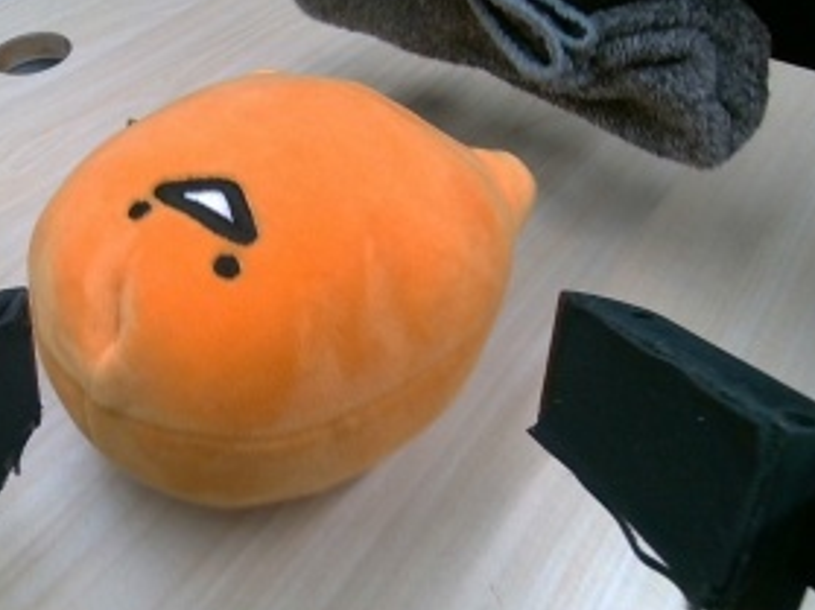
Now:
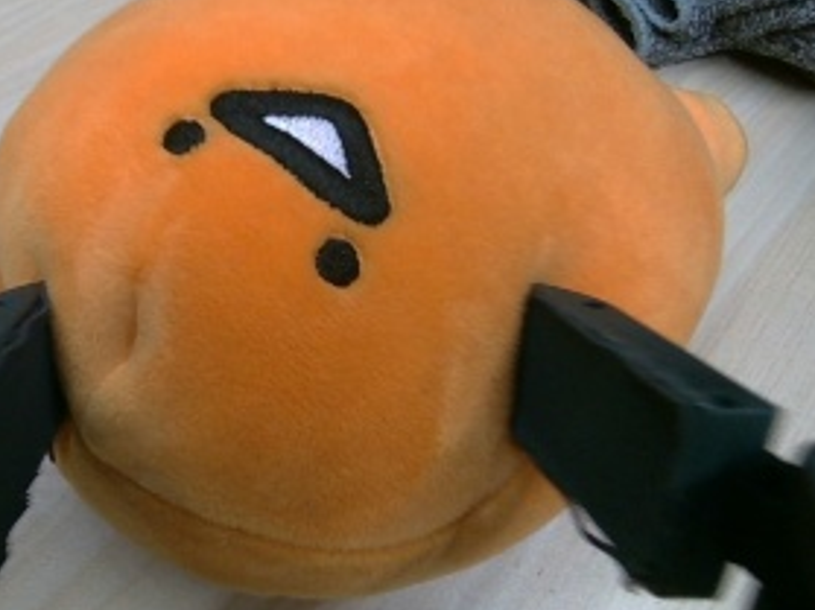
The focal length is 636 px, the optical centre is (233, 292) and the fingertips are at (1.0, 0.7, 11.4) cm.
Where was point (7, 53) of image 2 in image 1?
[31, 177]
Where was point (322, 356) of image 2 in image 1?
[220, 317]
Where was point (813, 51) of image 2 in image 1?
[679, 85]
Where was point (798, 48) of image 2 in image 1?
[666, 80]
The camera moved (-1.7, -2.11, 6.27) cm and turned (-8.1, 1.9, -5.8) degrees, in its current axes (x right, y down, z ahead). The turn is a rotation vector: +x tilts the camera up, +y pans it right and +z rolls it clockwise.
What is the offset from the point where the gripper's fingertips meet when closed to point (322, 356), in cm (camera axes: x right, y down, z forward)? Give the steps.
In image 1: (220, 317)
Lens distortion: small
With the camera's turn undone = (220, 317) rotated by (8.1, -1.9, 5.8) degrees = (201, 224)
Parallax in y = 224 - 356 = -132 px
Pixels from centre = 224 - 292 = -68 px
Depth = (focal length * move down - pixels from centre * move ahead) / parallax = (636 * (-2.11) - (-68) * 6.27) / (-132) = (-1341.96 - (-426.36)) / (-132) = -915.6 / (-132) = 6.9 cm
Right of the camera = (x - centre x) * depth / focal length = (322 - 233) * 6.9 / 636 = 1.0 cm
Down from the camera = (y - centre y) * depth / focal length = (356 - 292) * 6.9 / 636 = 0.7 cm
From the fingertips = (right, down, depth) - fingertips = (1.0, 0.7, 6.9) - (1.0, 0.7, 11.4) = (0.0, 0.0, -4.5) cm
Would closing now pinch that exact spot? maybe
